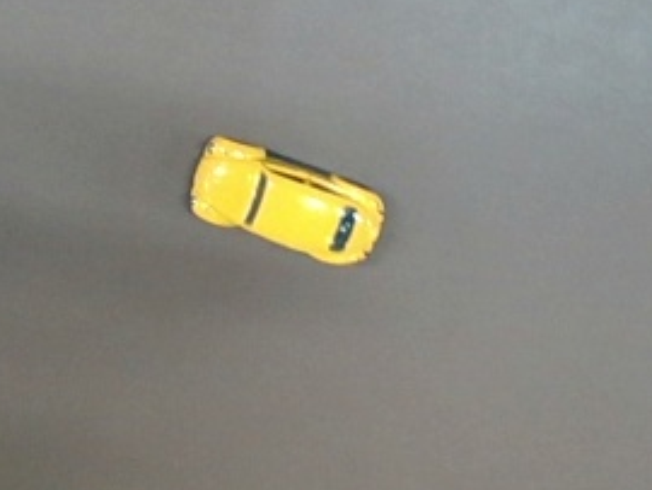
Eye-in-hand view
Along the camera's viewing axis, pixel (63, 13) is 50.6 cm out.
The distance from pixel (298, 307) to pixel (481, 261) is 10.7 cm.
Looking through the camera, pixel (249, 182) is about 48.7 cm away.
The picture puts pixel (83, 143) at a depth of 52.1 cm.
Pixel (100, 44) is at a depth of 50.9 cm.
